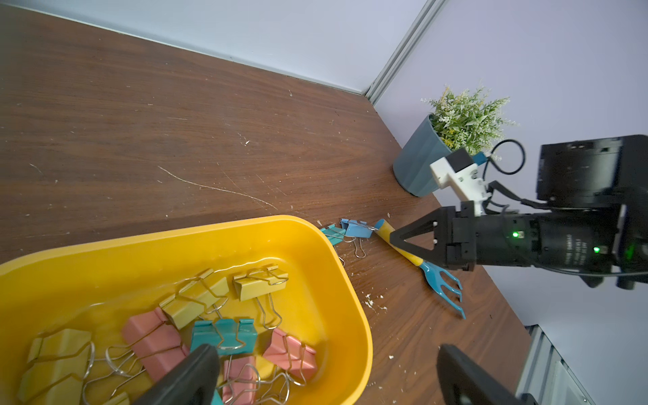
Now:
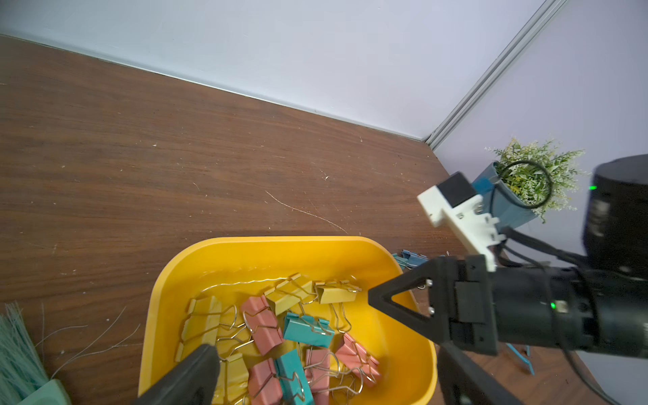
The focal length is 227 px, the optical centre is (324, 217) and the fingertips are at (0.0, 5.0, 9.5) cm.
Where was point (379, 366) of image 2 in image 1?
[316, 355]
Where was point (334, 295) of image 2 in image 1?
[258, 287]
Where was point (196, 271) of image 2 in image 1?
[36, 296]
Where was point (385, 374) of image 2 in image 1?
[322, 363]
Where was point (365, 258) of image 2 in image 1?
[293, 239]
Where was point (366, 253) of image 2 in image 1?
[294, 233]
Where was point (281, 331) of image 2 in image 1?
[186, 349]
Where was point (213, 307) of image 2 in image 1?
[67, 346]
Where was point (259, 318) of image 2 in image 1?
[147, 343]
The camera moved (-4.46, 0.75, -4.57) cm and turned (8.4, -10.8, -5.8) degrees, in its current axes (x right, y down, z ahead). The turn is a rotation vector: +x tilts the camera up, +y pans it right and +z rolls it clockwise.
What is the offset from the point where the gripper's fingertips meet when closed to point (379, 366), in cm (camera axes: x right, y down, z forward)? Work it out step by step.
Match in image 1: (316, 355)
Lens distortion: small
With the camera's turn undone = (316, 355) rotated by (-8.4, 10.8, 5.8) degrees = (343, 407)
Disparity in y = 407 - 366 = 41 px
Pixels from centre = 407 - 217 = 190 px
Depth = (focal length × move down - pixels from centre × move ahead) / disparity = (227 × 0.75 - 190 × (-4.57)) / 41 = (170.25 - (-868.3)) / 41 = 1038.55 / 41 = 25.3 cm
Right of the camera ≈ 6.2 cm
Down from the camera ≈ 15.4 cm
From the fingertips = (right, down, depth) - fingertips = (6.2, 15.4, 25.3) - (0.0, 5.0, 9.5) = (6.2, 10.4, 15.8) cm
Between the fingers? no
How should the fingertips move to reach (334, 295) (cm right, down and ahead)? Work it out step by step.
Match in image 1: (258, 287)
Lens distortion: small
With the camera's turn undone = (258, 287) rotated by (-8.4, 10.8, 5.8) degrees = (292, 317)
Disparity in x = 292 - 334 = -42 px
Pixels from centre = 292 - 324 = -32 px
Depth = (focal length × move right - pixels from centre × move ahead) / disparity = (227 × (-4.46) - (-32) × (-4.57)) / (-42) = (-1012.42 - 146.24) / (-42) = -1158.66 / (-42) = 27.6 cm
Right of the camera ≈ 1.3 cm
Down from the camera ≈ 8.8 cm
From the fingertips = (right, down, depth) - fingertips = (1.3, 8.8, 27.6) - (0.0, 5.0, 9.5) = (1.3, 3.8, 18.1) cm
Between the fingers? no
